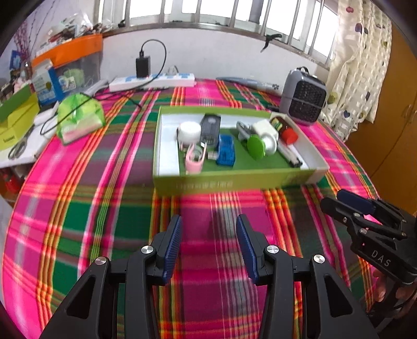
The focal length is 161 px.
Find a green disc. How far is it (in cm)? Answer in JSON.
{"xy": [255, 147], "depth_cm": 21.5}
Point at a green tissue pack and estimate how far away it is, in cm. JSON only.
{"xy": [79, 117], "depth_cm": 19.2}
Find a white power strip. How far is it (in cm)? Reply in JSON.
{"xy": [152, 80], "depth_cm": 36.5}
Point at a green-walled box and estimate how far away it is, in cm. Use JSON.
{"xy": [231, 181], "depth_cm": 16.3}
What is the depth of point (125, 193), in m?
0.163
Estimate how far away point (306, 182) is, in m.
0.203
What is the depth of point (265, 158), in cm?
22.8
